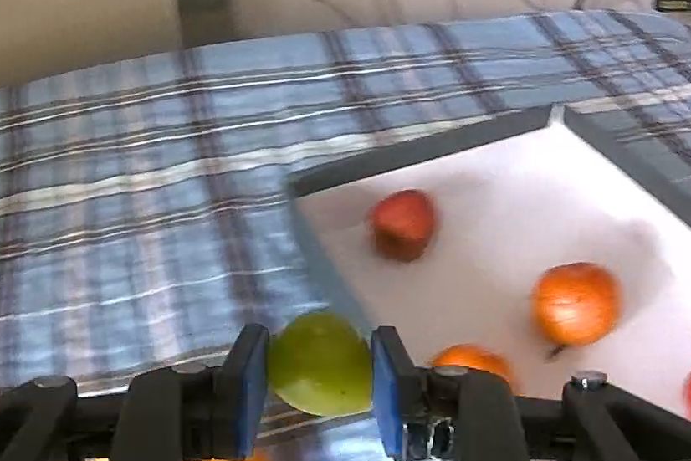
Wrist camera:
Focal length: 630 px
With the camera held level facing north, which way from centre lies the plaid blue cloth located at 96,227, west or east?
west
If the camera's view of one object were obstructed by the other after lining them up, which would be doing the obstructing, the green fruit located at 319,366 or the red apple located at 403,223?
the green fruit
